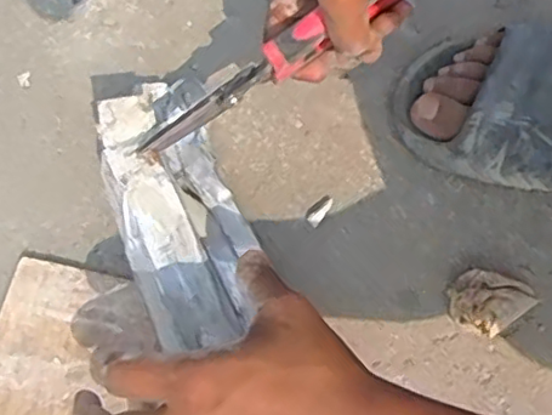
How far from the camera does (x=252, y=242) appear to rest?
455 mm

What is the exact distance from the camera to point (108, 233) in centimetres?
48.8

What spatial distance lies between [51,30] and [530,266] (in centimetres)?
40.1

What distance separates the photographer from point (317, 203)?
0.50 meters

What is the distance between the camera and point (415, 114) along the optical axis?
503 millimetres

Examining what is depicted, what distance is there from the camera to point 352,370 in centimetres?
29.8

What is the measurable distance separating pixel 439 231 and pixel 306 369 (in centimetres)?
23.8

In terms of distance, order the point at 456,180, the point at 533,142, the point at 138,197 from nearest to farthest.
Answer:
1. the point at 138,197
2. the point at 533,142
3. the point at 456,180

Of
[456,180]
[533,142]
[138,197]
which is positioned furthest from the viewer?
[456,180]

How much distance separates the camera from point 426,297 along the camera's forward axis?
483 millimetres

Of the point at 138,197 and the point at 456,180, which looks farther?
the point at 456,180

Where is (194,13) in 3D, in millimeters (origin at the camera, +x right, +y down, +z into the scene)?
(-65, -155, 558)

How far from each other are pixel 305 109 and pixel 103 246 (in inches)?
7.17

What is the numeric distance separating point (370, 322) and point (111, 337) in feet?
0.56

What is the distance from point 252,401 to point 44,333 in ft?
0.67

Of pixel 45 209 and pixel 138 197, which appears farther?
pixel 45 209

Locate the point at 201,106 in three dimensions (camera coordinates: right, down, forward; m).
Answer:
(-0.044, -0.060, 0.415)

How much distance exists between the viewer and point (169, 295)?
41.5cm

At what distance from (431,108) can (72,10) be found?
0.957 feet

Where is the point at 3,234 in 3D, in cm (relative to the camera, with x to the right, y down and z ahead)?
(-19.2, 1.9, 48.4)

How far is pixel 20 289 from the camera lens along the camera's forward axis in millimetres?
458

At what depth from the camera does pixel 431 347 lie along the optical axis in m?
0.47

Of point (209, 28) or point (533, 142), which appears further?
point (209, 28)
